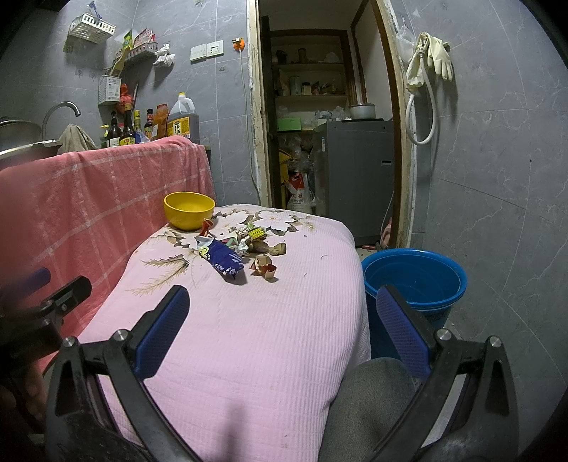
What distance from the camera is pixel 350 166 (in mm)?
1270

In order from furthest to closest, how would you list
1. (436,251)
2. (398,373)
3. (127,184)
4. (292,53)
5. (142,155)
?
1. (292,53)
2. (436,251)
3. (142,155)
4. (127,184)
5. (398,373)

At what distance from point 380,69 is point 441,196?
114.9 centimetres

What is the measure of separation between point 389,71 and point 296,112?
1347 mm

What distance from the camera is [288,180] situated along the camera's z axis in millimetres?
1874

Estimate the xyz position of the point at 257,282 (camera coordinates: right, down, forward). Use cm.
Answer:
(-3.4, 8.7, 32.8)

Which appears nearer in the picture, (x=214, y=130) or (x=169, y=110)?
(x=169, y=110)

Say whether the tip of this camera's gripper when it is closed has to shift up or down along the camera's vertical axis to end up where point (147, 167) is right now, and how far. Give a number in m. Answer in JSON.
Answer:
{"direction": "up", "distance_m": 0.187}

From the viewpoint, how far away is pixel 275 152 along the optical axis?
172.9cm

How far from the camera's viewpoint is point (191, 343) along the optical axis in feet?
0.677

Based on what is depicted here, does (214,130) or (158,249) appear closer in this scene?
(158,249)

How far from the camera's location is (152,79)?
80.6 centimetres

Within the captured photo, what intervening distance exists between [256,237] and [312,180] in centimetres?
153.6

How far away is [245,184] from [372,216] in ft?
2.874

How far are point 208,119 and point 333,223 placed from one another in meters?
0.742

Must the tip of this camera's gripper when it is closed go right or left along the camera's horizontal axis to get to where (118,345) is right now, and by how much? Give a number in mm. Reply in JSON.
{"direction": "left", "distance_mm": 62}

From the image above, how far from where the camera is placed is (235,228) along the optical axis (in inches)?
19.28

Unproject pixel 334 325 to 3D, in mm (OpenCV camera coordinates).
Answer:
(69, 126, 250)

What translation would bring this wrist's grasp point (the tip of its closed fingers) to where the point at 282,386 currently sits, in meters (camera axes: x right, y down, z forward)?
(0.002, 0.117, 0.039)

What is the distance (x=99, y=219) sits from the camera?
32.1 centimetres

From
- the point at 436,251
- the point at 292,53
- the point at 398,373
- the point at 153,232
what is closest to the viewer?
the point at 398,373

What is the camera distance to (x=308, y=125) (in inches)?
79.45

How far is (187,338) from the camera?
21.3 cm

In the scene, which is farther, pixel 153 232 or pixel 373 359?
pixel 153 232

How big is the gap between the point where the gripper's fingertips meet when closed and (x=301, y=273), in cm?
23.1

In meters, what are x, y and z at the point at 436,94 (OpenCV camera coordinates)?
(0.724, -0.608, 0.672)

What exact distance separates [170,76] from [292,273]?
1.105m
